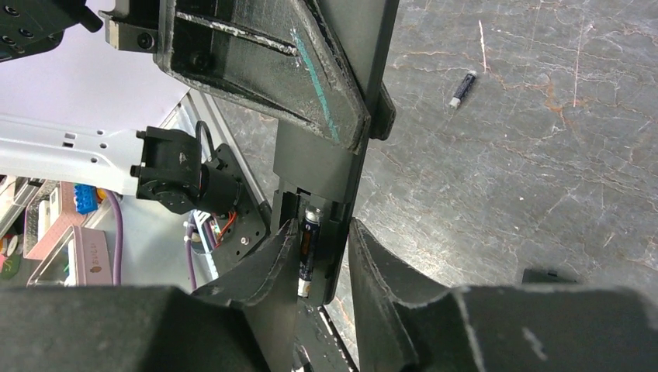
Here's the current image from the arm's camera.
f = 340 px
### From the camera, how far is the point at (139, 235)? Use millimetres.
~615 millimetres.

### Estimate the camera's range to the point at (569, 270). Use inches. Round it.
~10 inches.

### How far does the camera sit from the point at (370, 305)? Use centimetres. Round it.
~7 centimetres.

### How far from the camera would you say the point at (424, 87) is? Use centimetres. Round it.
~38 centimetres.

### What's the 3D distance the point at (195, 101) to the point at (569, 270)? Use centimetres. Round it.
~64 centimetres.

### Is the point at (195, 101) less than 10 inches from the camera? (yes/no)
No.

